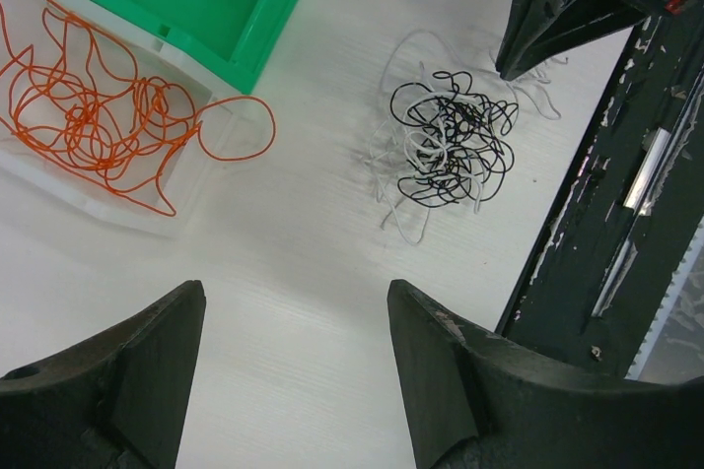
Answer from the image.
(1) Can you tell how far the green plastic bin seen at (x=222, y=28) is from the camera?
Solution: 335 mm.
(2) How far is the green plastic bin laterally from where the fingertips are?
Solution: Left by 58 mm.
